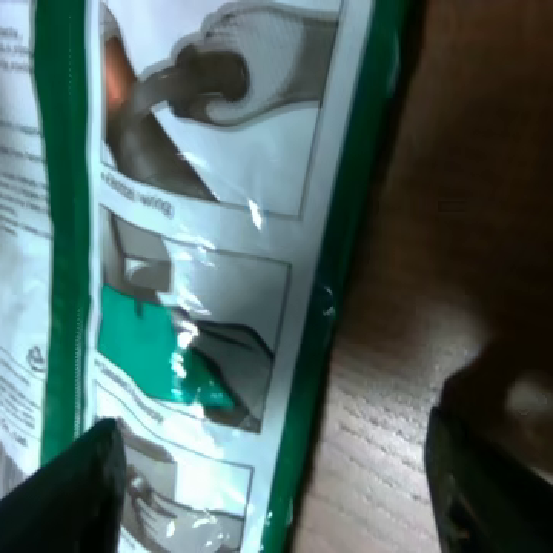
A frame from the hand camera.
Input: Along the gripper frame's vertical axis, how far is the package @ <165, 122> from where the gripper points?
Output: 5.7 cm up
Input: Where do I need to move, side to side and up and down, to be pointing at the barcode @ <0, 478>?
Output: 9.6 cm to the left, 7.1 cm down
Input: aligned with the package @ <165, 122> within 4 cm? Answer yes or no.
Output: No
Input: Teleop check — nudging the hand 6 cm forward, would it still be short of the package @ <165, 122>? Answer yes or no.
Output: No
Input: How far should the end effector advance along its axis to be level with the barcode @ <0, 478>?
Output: Approx. 6.0 cm
